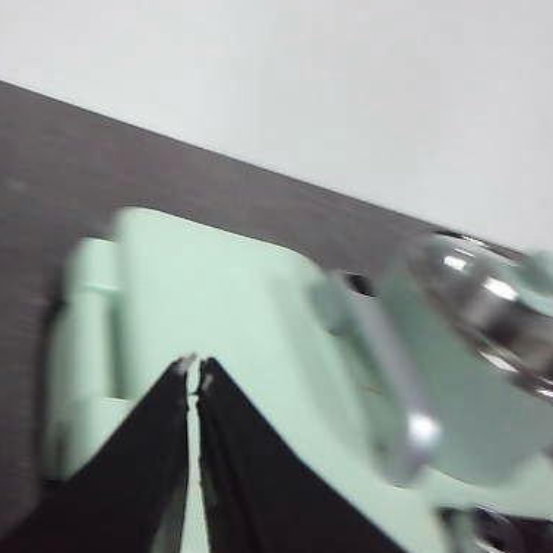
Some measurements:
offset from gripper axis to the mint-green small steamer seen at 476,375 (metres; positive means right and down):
(0.164, 0.150)
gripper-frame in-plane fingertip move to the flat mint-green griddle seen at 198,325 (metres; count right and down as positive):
(0.001, 0.116)
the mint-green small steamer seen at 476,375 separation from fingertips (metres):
0.319
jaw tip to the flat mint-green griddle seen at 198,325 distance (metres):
0.253
